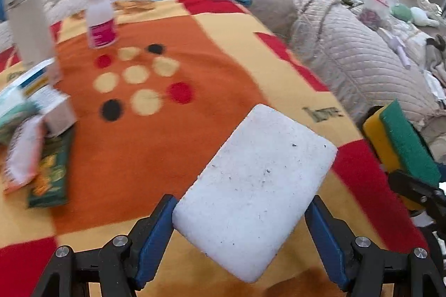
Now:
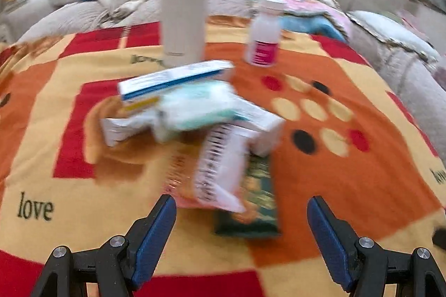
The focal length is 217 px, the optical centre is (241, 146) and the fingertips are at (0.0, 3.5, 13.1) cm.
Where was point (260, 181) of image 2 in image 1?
[56, 157]
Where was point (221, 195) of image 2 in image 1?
[14, 175]
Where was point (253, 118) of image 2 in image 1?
[47, 105]
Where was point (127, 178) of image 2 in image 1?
out of view
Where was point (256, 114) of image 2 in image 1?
[50, 100]
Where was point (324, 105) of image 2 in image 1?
[149, 66]
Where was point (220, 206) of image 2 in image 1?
[15, 187]
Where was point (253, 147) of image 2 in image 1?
[47, 129]
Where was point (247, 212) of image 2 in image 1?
[42, 187]
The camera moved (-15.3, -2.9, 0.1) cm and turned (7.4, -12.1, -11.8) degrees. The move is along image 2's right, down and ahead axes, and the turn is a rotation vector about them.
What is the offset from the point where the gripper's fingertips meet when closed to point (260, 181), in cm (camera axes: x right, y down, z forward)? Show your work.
Match in image 1: (56, 157)
Lens distortion: too large to triangulate
Depth by eye ~ 17.7 cm
Right of the camera = (x - centre x) * depth / focal length = (260 - 241) * 17.7 / 217 = 1.5 cm
Down from the camera = (y - centre y) * depth / focal length = (181 - 146) * 17.7 / 217 = 2.9 cm
From the fingertips = (right, down, depth) - fingertips = (1.5, 2.9, 17.7) - (0.0, 3.5, 13.1) = (1.5, -0.6, 4.6) cm
Would the fingertips close on that exact spot? no
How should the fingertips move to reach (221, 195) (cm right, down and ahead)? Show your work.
Match in image 1: (14, 175)
Lens distortion: too large to triangulate
Depth by eye ~ 13.8 cm
Right of the camera = (x - centre x) * depth / focal length = (221 - 241) * 13.8 / 217 = -1.3 cm
Down from the camera = (y - centre y) * depth / focal length = (195 - 146) * 13.8 / 217 = 3.1 cm
From the fingertips = (right, down, depth) - fingertips = (-1.3, 3.1, 13.8) - (0.0, 3.5, 13.1) = (-1.3, -0.4, 0.7) cm
Would the fingertips close on that exact spot? maybe
